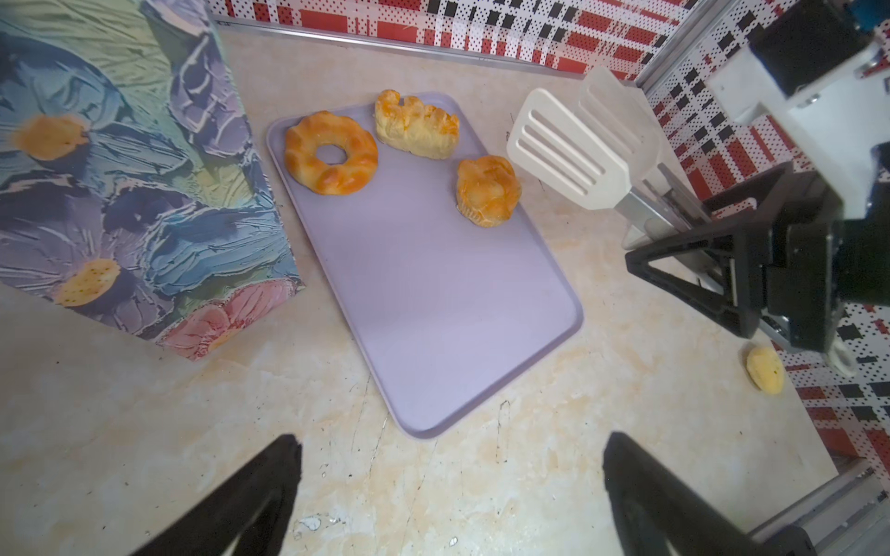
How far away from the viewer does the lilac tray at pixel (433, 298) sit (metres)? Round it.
0.36

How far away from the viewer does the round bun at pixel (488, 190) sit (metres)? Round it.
0.38

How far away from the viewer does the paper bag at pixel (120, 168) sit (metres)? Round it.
0.13

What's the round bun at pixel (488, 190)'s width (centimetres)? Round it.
8

